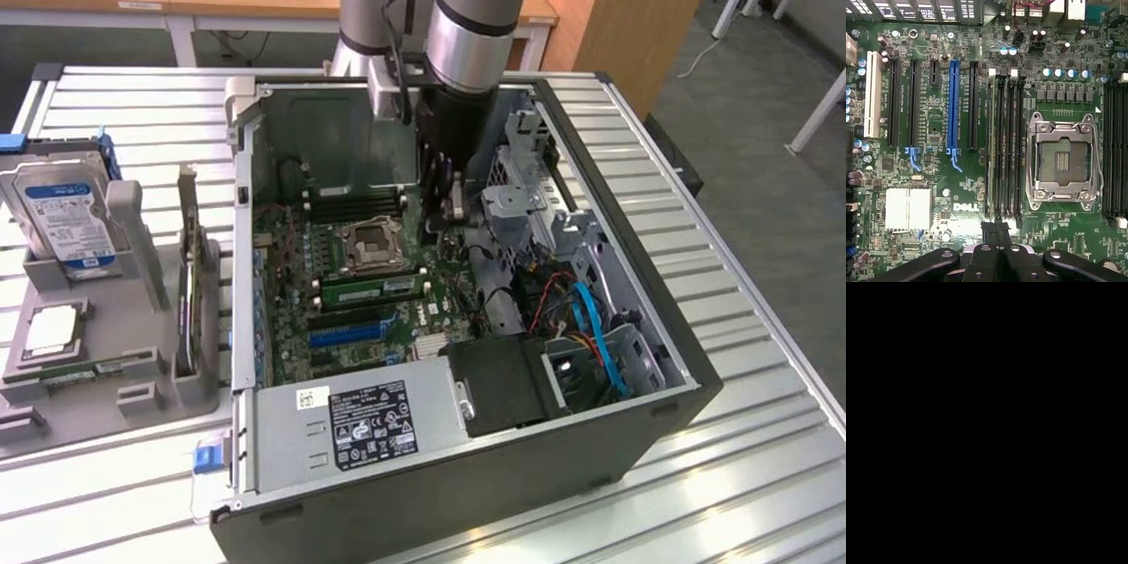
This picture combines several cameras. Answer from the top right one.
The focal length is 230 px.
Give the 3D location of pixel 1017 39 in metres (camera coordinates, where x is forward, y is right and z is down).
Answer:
(0.233, 0.030, -0.102)

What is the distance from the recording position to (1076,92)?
0.24m

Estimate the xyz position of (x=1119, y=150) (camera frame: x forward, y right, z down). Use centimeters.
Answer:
(24.7, 14.2, 1.0)

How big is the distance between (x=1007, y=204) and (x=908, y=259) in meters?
0.12

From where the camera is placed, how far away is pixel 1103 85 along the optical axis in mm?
252

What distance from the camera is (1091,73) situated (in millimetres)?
253

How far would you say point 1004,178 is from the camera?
243 mm

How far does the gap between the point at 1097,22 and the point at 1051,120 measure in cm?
11.9

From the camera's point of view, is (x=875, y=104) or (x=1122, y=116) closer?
(x=875, y=104)

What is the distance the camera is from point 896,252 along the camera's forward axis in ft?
0.78

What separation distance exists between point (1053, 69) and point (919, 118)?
15.3 centimetres

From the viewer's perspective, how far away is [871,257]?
0.778 ft

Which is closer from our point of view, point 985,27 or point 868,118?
point 868,118

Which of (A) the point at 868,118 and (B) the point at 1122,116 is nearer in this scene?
(A) the point at 868,118

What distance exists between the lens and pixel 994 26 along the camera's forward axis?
0.823ft

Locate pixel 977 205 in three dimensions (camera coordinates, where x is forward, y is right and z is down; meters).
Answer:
(0.243, -0.010, 0.068)

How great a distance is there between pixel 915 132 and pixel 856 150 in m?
0.06

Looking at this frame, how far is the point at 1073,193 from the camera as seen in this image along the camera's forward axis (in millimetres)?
243

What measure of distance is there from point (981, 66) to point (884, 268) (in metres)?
0.24

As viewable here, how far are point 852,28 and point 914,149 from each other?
0.15 meters

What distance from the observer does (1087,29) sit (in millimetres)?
255
